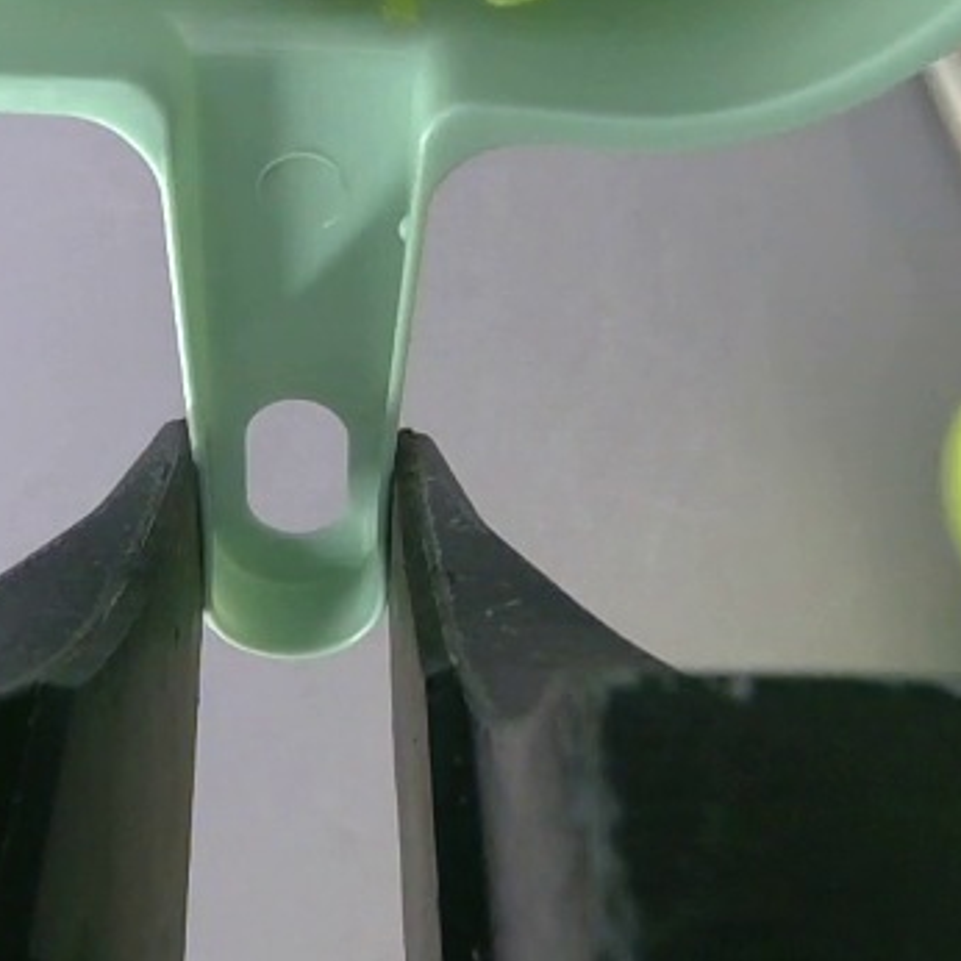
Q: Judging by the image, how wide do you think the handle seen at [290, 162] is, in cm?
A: 2.4cm
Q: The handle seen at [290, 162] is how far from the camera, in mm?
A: 108mm
